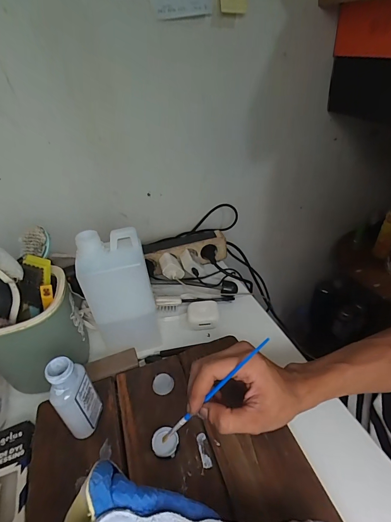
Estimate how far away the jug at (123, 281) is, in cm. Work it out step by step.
Edges: (92, 230), (121, 350)
Actual size ≈ 18.3 cm
Size in pixels = sqrt((121 - 92)^2 + (350 - 230)^2) = 123 px
Focal length ≈ 300 px
Depth = focal length * actual size / size in pixels = 300 * 18.3 / 123 = 44.6 cm
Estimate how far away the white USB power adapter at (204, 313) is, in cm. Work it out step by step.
Edges: (186, 315), (219, 315)
Actual size ≈ 5.6 cm
Size in pixels = 219 - 186 = 33 px
Depth = focal length * actual size / size in pixels = 300 * 5.6 / 33 = 50.9 cm
